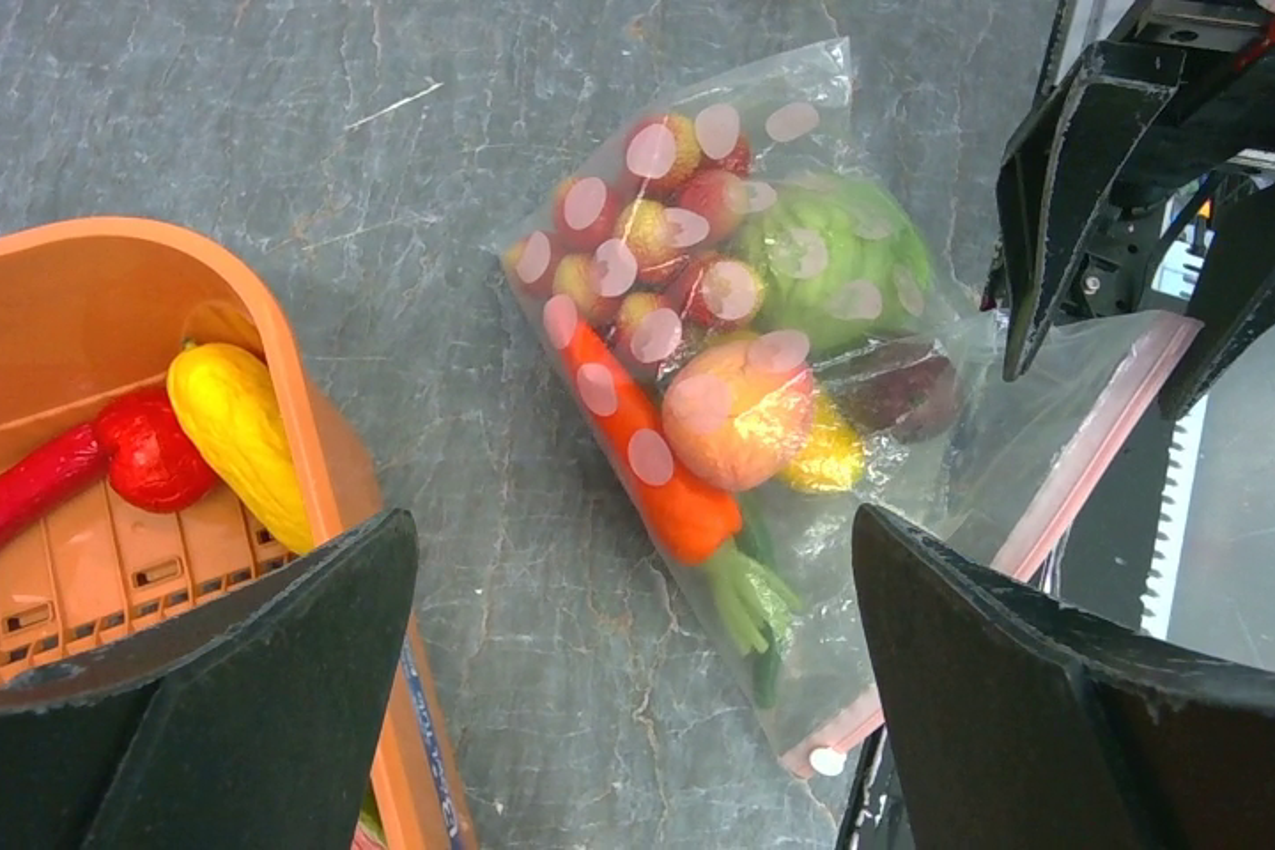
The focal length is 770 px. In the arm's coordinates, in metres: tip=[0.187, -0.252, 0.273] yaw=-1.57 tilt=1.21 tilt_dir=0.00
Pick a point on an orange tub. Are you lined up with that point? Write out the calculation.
Orange tub: pixel (36, 319)
Where the gripper would land if it went straight down: (642, 624)
Offset right in the picture ≈ -0.241 m
Offset up in the picture ≈ 0.110 m
Picture right, in the arm's axes = (cos(yaw), sin(yaw)) = (cos(-1.57), sin(-1.57)) = (0.001, -1.000)
Picture up, in the arm's axes = (-sin(yaw), cos(yaw)) = (1.000, 0.001)
Move = offset right × picture right + offset up × picture up = -0.241 × (0.001, -1.000) + 0.110 × (1.000, 0.001) = (0.110, 0.241) m
New position = tip + move = (0.187, -0.252) + (0.110, 0.241) = (0.297, -0.011) m
Distance to move = √(0.110² + 0.241²) = 0.265 m
Lined up (within 0.02 m)? 0.265 ≥ 0.02, so no
